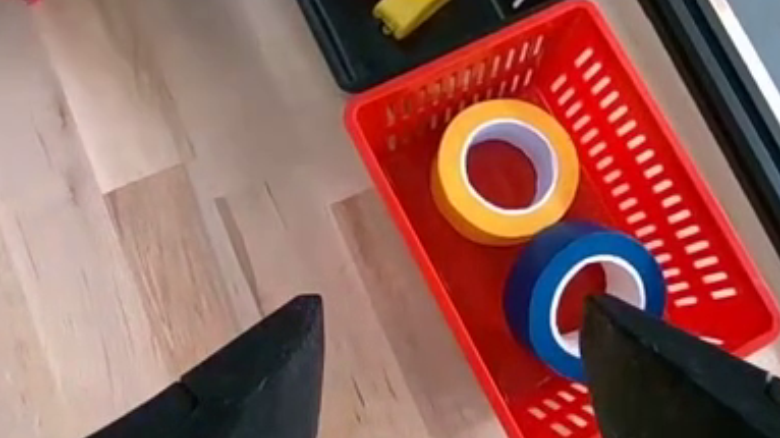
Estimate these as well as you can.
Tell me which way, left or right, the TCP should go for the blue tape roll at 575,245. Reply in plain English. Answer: Relative to my fingers, the blue tape roll at 575,245 is on my right.
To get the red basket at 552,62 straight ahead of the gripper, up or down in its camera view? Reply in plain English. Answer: To point right at the red basket, the image-frame shift for the gripper is up.
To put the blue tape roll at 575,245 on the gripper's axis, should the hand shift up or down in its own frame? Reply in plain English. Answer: In gripper coordinates, the vertical direction toward the blue tape roll at 575,245 is down.
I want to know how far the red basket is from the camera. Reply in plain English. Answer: The distance between the camera and the red basket comes out to 29.5 cm.
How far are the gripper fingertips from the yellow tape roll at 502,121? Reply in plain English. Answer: The separation between the fingertips and the yellow tape roll at 502,121 measures 18.7 cm.
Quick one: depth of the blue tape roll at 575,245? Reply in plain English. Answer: The distance between the camera and the blue tape roll at 575,245 comes out to 25.6 cm.
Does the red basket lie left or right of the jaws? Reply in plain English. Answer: To line up with the red basket, the gripper must shift right.
